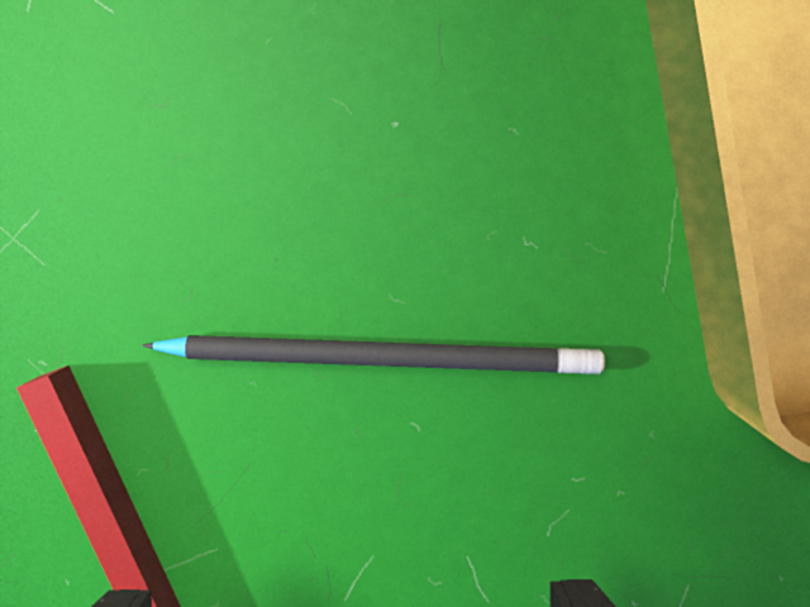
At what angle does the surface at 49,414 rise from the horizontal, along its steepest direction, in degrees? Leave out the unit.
0
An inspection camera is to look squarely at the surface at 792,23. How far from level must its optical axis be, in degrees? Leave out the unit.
90
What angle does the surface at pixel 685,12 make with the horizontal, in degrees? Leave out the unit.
90
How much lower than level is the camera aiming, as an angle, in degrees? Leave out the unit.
80
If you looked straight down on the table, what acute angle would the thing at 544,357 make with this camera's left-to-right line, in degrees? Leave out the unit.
2
